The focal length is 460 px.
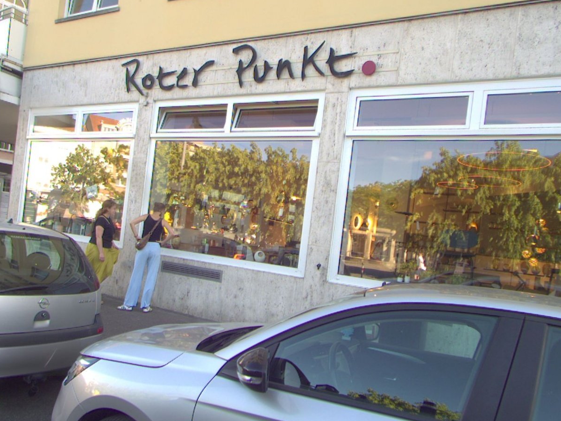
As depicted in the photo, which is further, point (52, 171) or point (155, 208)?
point (52, 171)

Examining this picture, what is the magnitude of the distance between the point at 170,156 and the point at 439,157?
215 inches

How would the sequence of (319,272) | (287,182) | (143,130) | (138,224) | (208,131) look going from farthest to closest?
(287,182), (143,130), (208,131), (138,224), (319,272)

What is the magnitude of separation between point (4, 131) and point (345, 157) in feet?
38.4

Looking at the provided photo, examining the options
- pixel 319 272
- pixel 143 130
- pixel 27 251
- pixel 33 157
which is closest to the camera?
pixel 27 251

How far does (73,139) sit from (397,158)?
7.48 meters

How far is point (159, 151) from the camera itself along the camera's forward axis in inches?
329

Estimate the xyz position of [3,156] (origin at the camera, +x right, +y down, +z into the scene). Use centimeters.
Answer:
(-1544, -289, 2491)

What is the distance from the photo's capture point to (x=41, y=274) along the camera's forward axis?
3.95 meters

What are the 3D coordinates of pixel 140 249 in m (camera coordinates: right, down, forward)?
(-2.21, 0.59, 7.13)

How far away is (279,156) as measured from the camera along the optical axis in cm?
1253

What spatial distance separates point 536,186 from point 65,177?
12.2m

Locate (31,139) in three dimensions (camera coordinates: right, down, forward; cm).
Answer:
(-541, -147, 975)

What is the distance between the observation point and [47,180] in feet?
33.9

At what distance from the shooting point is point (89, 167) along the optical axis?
11.4 metres

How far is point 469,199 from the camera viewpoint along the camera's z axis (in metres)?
15.7

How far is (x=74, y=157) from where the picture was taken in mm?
10968

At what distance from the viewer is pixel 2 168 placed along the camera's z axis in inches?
978

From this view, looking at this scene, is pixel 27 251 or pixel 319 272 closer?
pixel 27 251

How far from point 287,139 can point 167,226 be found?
7.63 feet

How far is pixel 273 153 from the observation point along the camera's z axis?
1221 cm

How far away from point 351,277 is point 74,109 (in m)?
6.59

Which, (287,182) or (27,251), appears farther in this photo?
(287,182)
